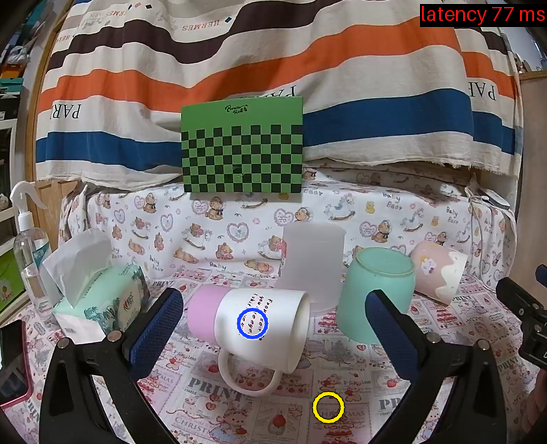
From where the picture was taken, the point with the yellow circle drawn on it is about 0.127 metres away.
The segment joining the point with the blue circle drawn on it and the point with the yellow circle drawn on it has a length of 0.104 metres.
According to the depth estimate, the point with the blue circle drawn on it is 0.157 metres from the camera.
